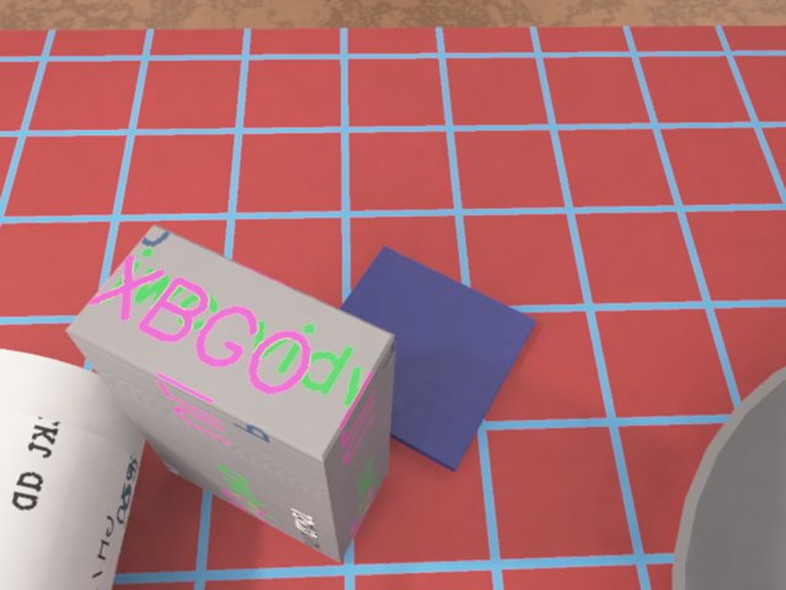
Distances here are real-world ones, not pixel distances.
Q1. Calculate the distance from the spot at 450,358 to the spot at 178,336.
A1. 12 centimeters.

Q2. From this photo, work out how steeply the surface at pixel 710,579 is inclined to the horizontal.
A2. 47 degrees.

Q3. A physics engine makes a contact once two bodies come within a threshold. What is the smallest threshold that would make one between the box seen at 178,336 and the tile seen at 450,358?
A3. 1 centimeter.

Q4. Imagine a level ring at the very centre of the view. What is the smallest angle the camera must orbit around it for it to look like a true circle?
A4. 31 degrees.

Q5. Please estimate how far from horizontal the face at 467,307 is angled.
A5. 0 degrees.

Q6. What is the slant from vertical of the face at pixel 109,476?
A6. 18 degrees.

